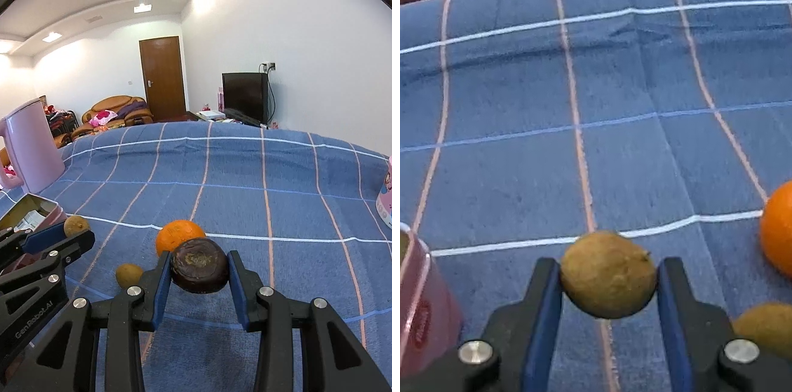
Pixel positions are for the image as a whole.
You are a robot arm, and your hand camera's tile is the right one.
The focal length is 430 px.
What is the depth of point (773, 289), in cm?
16.5
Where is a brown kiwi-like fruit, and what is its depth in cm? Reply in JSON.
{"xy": [608, 274], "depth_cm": 11.0}
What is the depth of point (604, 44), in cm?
29.3
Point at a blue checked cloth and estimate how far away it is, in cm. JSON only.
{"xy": [620, 105], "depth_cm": 27.7}
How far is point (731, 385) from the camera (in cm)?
7.3
